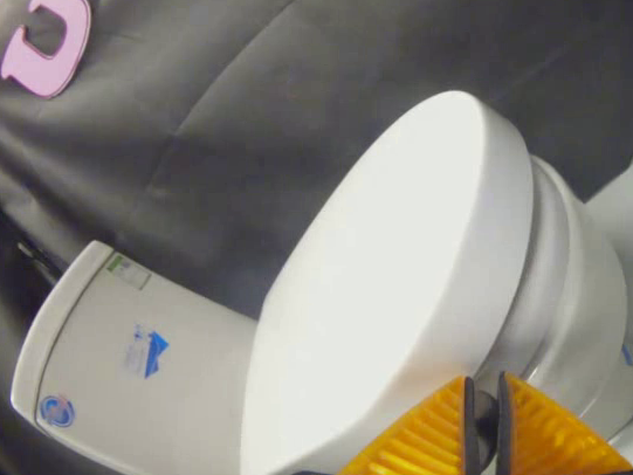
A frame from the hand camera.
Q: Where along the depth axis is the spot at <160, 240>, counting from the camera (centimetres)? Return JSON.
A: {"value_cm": 84}
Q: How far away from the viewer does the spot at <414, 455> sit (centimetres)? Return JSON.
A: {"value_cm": 9}
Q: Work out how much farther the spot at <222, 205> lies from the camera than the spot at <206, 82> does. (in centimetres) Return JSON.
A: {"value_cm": 15}
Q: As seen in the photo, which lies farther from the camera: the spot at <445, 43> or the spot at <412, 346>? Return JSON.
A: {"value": "spot at <445, 43>"}
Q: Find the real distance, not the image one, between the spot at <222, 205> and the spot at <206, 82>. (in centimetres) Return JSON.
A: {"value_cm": 27}
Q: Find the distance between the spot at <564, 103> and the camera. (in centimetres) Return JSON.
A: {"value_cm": 53}
